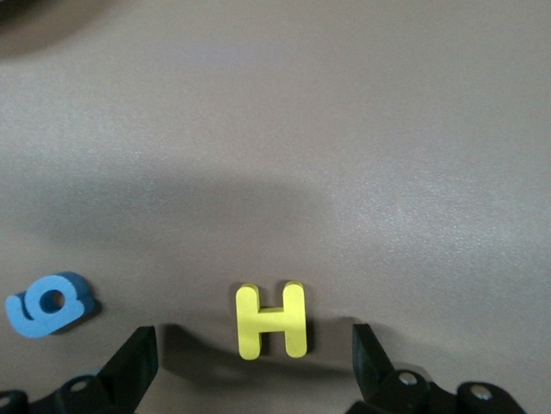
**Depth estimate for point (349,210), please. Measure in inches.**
5.9 in

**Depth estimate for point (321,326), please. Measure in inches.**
5.9 in

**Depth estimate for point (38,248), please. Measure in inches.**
6.1 in

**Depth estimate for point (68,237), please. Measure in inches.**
6.1 in

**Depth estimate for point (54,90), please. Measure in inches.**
6.1 in

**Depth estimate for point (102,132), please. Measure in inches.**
6.1 in

